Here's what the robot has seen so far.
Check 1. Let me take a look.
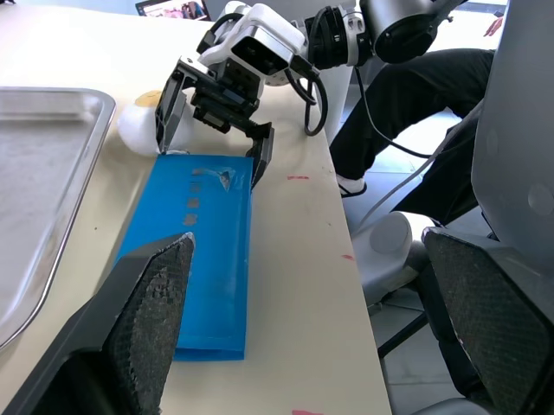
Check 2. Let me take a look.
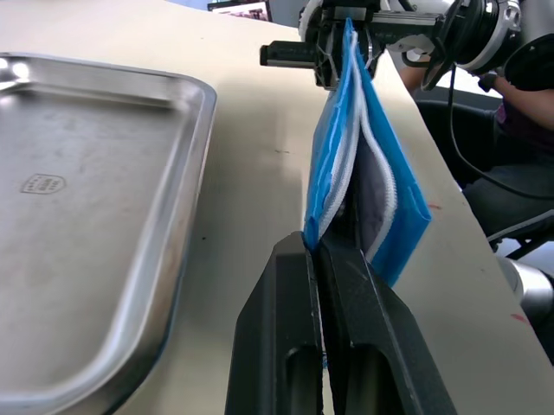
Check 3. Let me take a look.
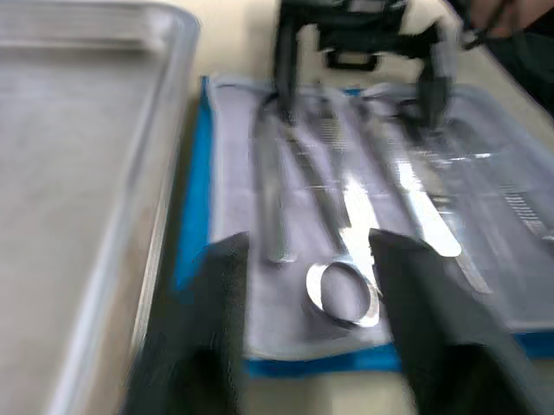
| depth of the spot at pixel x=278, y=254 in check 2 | 0.077 m |
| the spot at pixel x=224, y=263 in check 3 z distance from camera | 0.077 m |
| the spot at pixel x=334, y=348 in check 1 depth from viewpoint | 0.205 m |
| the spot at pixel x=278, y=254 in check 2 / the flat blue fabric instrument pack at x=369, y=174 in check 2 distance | 0.040 m |
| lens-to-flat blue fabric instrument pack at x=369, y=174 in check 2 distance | 0.099 m |
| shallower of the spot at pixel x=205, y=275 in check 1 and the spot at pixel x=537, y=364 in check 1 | The spot at pixel x=537, y=364 in check 1 |
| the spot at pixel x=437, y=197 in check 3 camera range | 0.159 m |
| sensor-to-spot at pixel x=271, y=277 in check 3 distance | 0.121 m |
